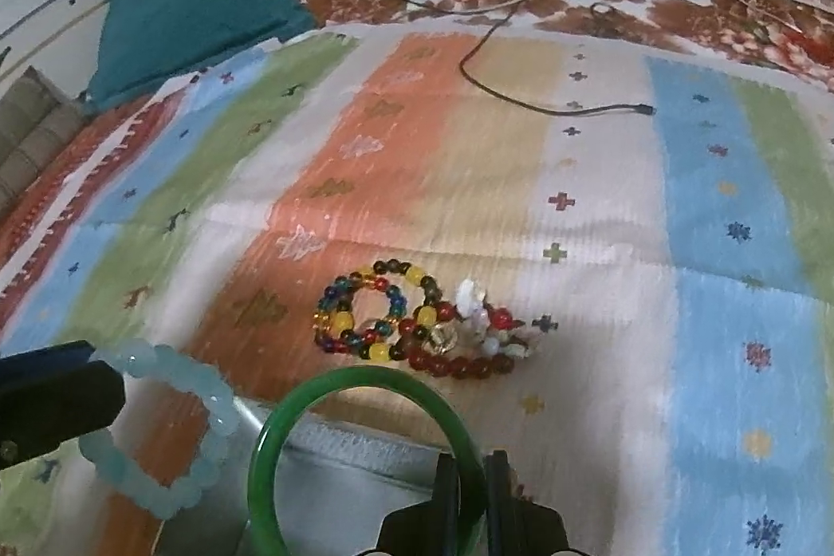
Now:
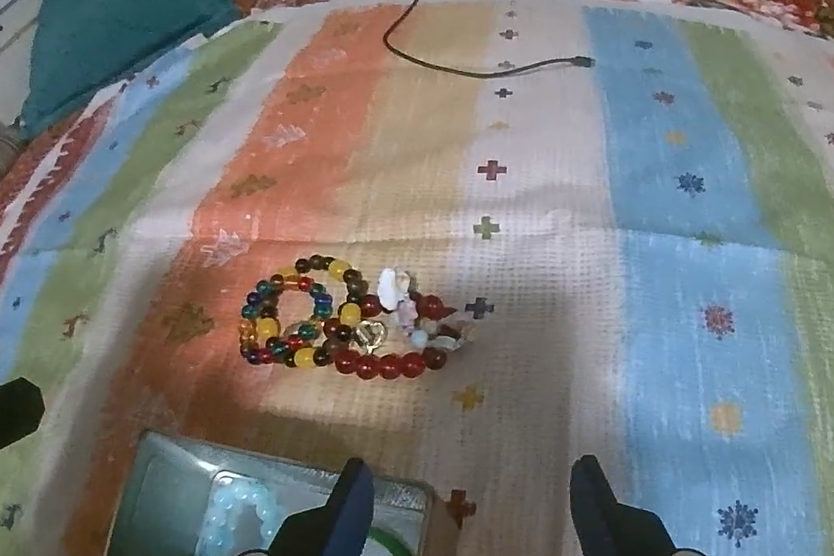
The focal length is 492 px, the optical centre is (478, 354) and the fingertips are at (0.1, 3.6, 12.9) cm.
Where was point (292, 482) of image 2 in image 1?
[358, 463]
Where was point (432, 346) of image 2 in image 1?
[503, 353]
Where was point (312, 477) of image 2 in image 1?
[379, 461]
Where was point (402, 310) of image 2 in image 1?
[475, 318]
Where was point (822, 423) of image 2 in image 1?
out of view
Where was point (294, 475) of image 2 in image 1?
[362, 457]
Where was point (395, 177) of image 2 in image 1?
[470, 197]
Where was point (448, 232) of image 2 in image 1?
[519, 253]
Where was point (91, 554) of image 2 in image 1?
[135, 515]
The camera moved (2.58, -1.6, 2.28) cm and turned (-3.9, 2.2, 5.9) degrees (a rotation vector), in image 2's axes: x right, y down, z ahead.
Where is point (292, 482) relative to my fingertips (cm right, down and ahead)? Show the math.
Match in image 1: (358, 463)
Lens distortion: too large to triangulate
Depth ≈ 20.9 cm
Right of the camera ≈ -8.6 cm
Down from the camera ≈ 5.9 cm
From the fingertips = (right, down, depth) - fingertips = (-8.6, 5.9, 20.9) - (0.1, 3.6, 12.9) = (-8.7, 2.3, 8.0) cm
Between the fingers? no
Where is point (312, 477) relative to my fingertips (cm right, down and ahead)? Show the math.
Match in image 1: (379, 461)
Lens distortion: too large to triangulate
Depth ≈ 18.5 cm
Right of the camera ≈ -6.7 cm
Down from the camera ≈ 4.9 cm
From the fingertips = (right, down, depth) - fingertips = (-6.7, 4.9, 18.5) - (0.1, 3.6, 12.9) = (-6.8, 1.3, 5.6) cm
Between the fingers? no
